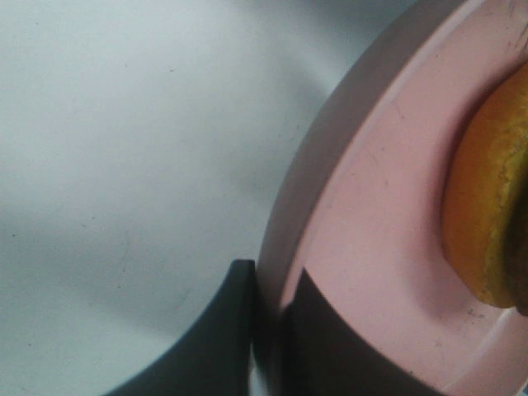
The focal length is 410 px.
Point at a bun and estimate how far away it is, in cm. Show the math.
Location: (487, 207)
Edge pixels: (484, 101), (484, 303)
Apparent size = 303 − 101 = 202 px
Physical size ≈ 6.5 cm
Depth = focal length × physical size ÷ apparent size = 410 × 6.5 ÷ 202 = 13.2 cm
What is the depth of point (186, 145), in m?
0.254
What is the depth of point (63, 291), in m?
0.239
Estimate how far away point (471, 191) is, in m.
0.125
